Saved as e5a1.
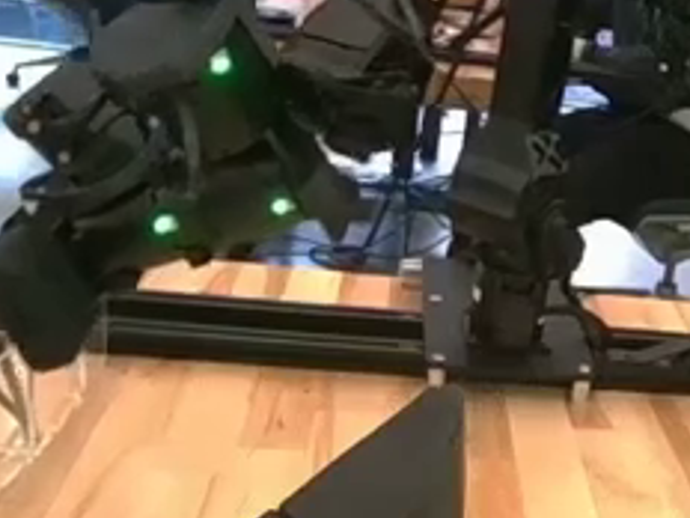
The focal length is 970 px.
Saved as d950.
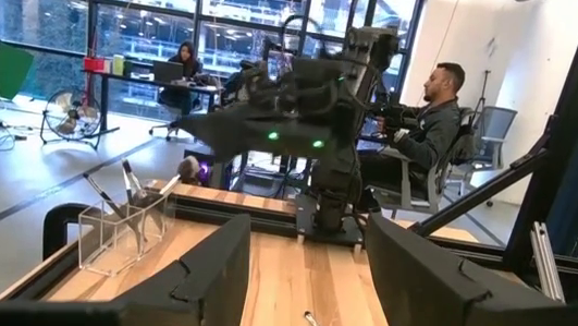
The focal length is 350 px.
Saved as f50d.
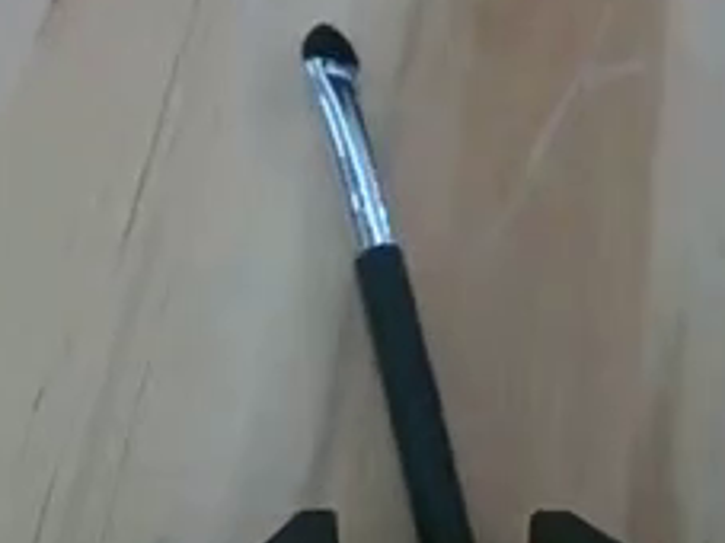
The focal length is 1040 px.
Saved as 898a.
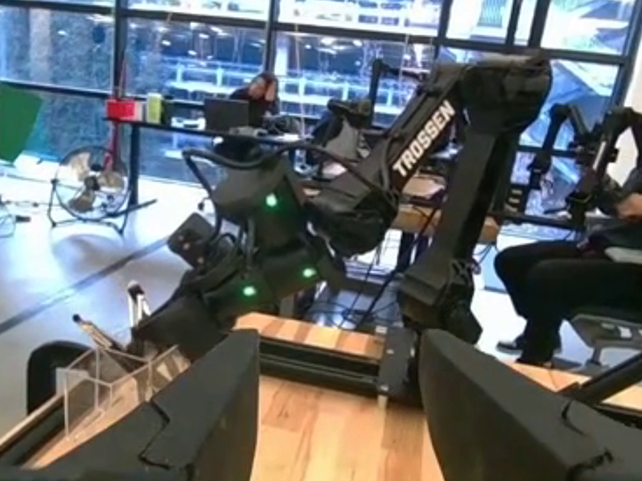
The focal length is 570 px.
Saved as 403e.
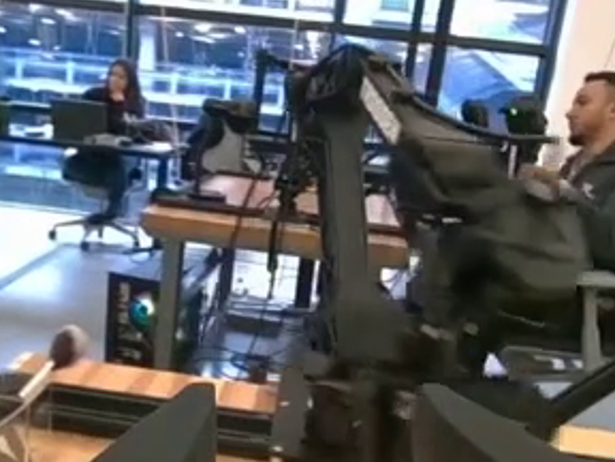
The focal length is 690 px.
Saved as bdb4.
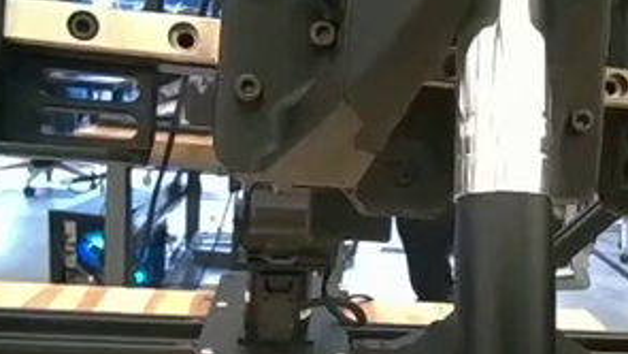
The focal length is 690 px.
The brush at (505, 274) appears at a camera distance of 85 mm.
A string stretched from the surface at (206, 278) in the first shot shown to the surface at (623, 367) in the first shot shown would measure 359 mm.
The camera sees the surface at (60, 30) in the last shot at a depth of 156 mm.
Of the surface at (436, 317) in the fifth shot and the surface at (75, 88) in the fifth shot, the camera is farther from the surface at (75, 88) in the fifth shot.
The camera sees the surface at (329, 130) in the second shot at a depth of 463 mm.
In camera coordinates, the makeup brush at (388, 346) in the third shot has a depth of 117 mm.
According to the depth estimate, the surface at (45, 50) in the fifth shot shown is 4478 mm from the camera.
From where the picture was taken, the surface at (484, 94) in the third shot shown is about 137 mm away.
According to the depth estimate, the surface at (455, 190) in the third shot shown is 130 mm from the camera.
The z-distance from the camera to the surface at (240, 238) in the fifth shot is 1911 mm.
